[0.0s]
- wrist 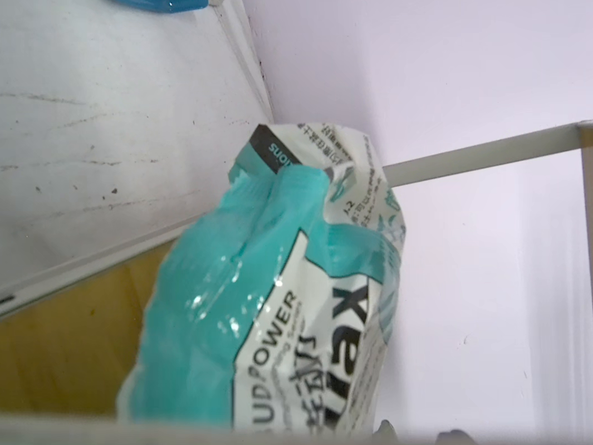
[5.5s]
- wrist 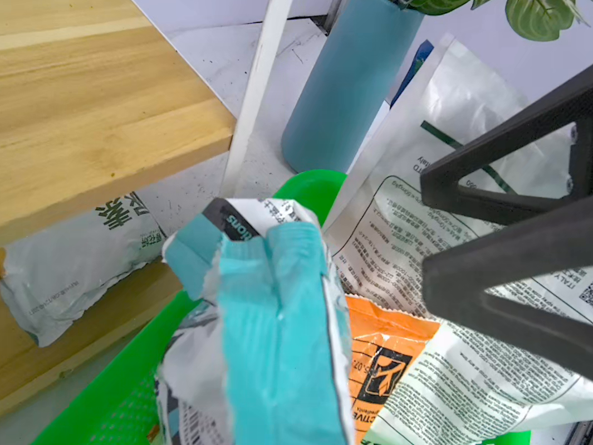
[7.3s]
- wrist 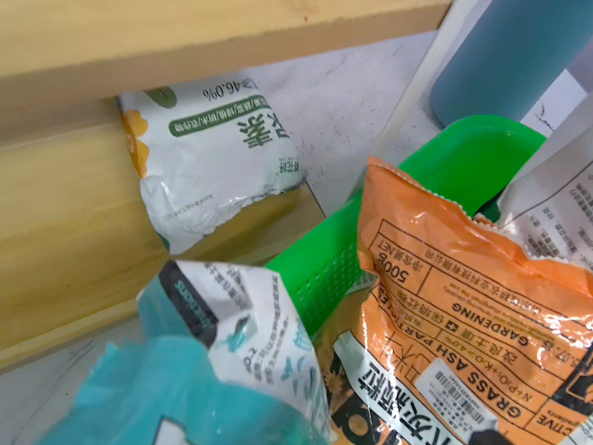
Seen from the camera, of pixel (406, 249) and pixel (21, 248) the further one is pixel (21, 248).
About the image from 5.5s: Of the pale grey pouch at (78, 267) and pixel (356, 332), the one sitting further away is the pale grey pouch at (78, 267).
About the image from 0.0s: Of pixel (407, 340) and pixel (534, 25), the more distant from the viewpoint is pixel (407, 340).
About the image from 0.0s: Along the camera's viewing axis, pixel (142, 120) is 7.6 inches out.
